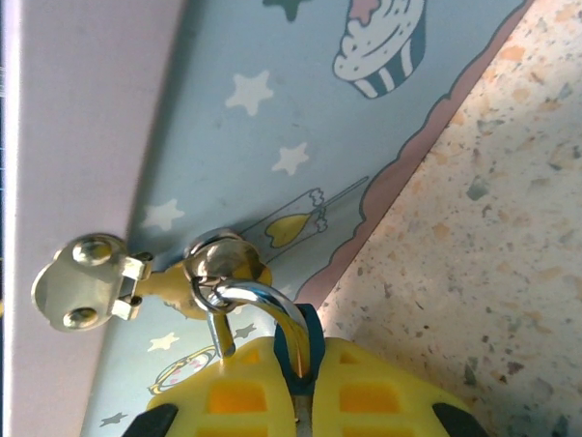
how far away is the spot at (416, 354) from the camera in this shot
Use metres.
Answer:
0.084 m.
Which is the more faraway one, the spot at (131, 56) or the spot at (463, 292)?
Answer:
The spot at (463, 292).
Camera-to-tiny metal padlock @ (256, 304) range? Use metres.
Answer:
0.074 m.
